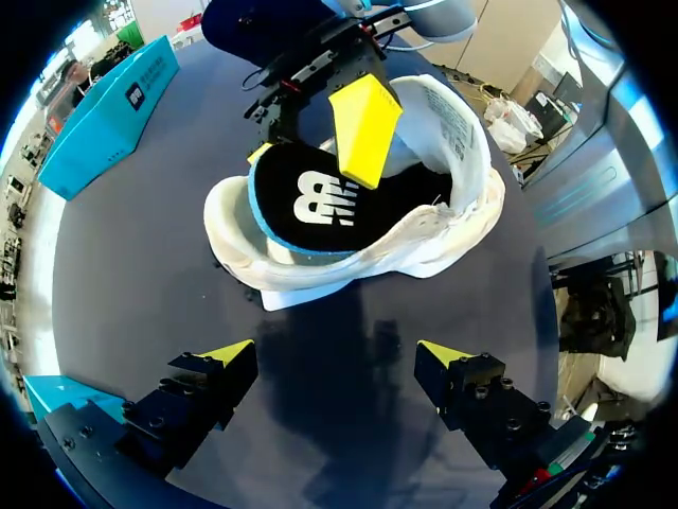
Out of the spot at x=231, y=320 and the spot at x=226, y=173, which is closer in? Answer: The spot at x=231, y=320
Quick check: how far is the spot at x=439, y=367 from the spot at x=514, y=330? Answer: 8.5 in
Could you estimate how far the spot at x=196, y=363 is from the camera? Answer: 2.4 in
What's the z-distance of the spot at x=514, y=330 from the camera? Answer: 8.1 in
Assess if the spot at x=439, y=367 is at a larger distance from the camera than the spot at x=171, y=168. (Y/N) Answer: N
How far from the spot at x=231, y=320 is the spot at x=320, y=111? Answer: 11.3 in
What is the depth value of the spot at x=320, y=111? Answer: 10.5 in
